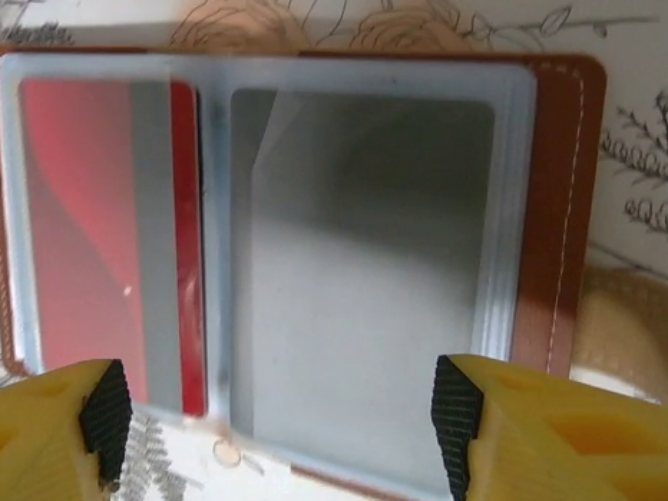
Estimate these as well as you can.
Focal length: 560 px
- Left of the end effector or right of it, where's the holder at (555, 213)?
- I'd say right.
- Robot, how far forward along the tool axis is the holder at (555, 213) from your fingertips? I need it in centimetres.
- 2.1 centimetres ahead.
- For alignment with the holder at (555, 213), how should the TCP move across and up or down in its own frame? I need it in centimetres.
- It's 5.1 centimetres to the right and 2.0 centimetres up in the gripper's frame.
